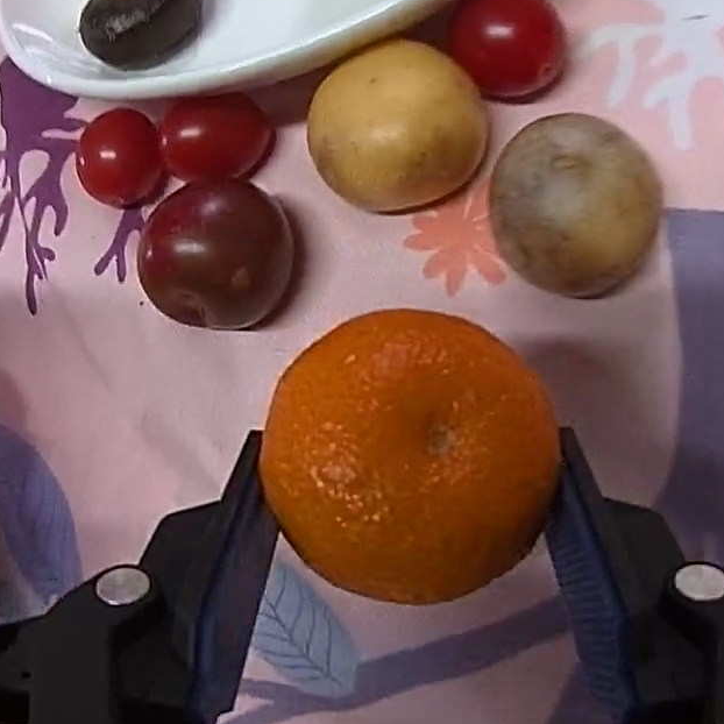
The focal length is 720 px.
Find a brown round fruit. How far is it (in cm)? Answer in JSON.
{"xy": [576, 198], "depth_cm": 14.7}
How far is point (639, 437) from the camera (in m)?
0.15
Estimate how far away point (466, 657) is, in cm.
14.8
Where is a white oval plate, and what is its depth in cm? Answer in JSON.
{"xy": [285, 9], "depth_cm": 21.7}
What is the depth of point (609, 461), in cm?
15.5
